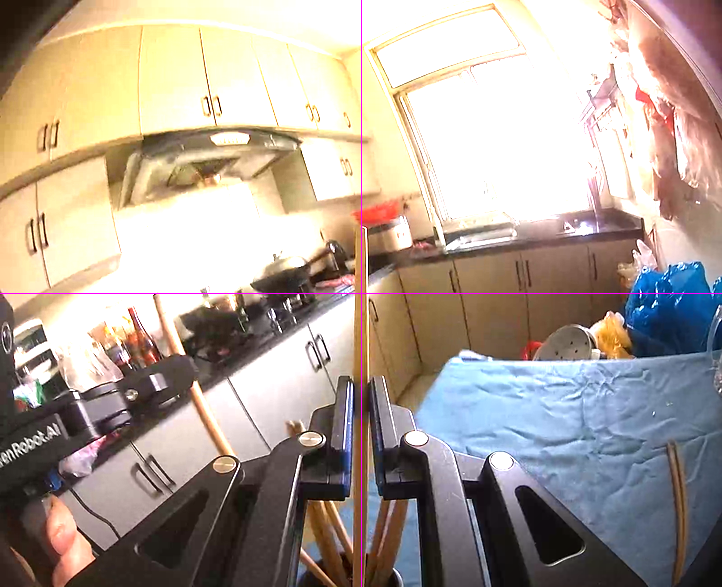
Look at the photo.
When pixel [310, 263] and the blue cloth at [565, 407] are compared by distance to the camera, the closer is the blue cloth at [565, 407].
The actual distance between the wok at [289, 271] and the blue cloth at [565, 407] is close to 113 cm.
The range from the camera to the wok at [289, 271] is 121 cm.
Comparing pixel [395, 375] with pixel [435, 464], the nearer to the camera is pixel [435, 464].
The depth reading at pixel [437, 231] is 166 cm.
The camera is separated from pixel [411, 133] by 176 cm.
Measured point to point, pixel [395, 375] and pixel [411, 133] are 175 cm apart.
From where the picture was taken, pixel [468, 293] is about 142 cm away.
